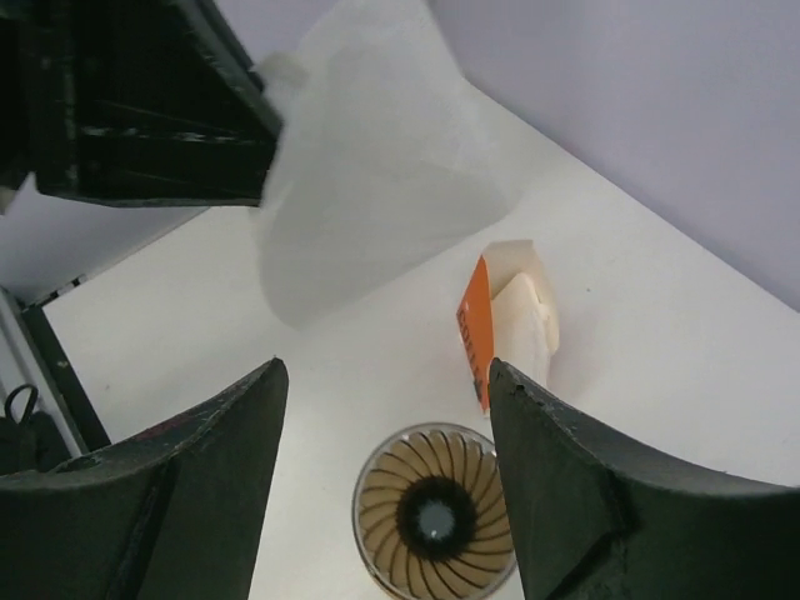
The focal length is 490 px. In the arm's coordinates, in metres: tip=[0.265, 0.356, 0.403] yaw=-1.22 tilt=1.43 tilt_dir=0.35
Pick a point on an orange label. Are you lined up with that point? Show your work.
Orange label: pixel (473, 313)
Going straight down, the gripper lands at: (400, 507)
Error right in the image ≈ 0.076 m
Error up in the image ≈ 0.203 m
Image right, in the arm's axes = (cos(yaw), sin(yaw)) = (cos(-1.22), sin(-1.22)) = (0.344, -0.939)
Image up, in the arm's axes = (-sin(yaw), cos(yaw)) = (0.939, 0.344)
Move = error right × image right + error up × image up = 0.076 × (0.344, -0.939) + 0.203 × (0.939, 0.344) = (0.217, -0.002) m
New position = tip + move = (0.265, 0.356) + (0.217, -0.002) = (0.482, 0.354) m
Distance to move = √(0.217² + (-0.002)²) = 0.217 m
Lined up (within 0.02 m)? 0.217 ≥ 0.02, so no
